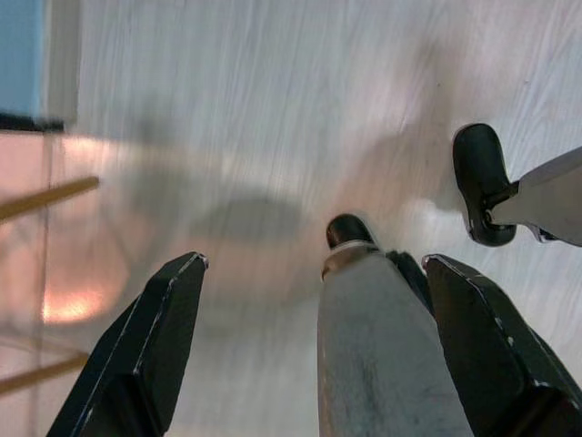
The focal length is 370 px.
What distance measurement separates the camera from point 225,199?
61.1 centimetres

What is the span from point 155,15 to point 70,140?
24.9cm

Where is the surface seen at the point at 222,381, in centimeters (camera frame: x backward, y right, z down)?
(-66.2, -13.1, 30.4)

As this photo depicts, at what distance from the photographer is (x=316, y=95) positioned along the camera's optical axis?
566mm

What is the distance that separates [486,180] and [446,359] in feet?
1.665

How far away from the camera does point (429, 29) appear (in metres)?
0.535

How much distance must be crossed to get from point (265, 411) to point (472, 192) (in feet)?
1.705

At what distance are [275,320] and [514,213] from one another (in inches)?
15.86

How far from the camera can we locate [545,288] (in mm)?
594

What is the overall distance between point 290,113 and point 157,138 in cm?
22.4

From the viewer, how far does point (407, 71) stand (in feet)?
1.800

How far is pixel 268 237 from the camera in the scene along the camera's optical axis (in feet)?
2.024

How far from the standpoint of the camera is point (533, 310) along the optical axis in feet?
1.978

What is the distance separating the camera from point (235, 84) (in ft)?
1.895

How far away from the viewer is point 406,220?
23.28 inches

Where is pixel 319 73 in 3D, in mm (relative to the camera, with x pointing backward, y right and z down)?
(-560, 38, -215)

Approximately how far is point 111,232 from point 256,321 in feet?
0.976

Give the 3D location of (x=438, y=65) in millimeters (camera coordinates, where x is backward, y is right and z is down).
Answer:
(-547, 216, -223)
